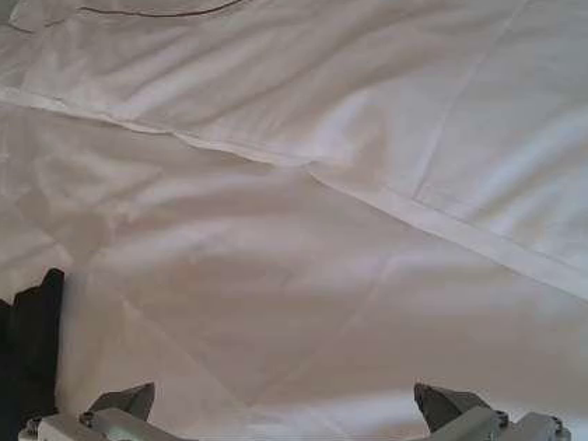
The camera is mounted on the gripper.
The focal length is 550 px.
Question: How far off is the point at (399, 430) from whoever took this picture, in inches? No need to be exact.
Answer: 13 in.

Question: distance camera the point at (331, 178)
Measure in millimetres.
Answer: 466 mm.

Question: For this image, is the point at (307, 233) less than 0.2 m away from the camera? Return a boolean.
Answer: False

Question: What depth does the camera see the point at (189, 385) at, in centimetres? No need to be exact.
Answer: 42 cm.

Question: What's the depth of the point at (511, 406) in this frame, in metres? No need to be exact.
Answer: 0.31 m.

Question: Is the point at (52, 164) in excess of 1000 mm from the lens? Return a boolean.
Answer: False

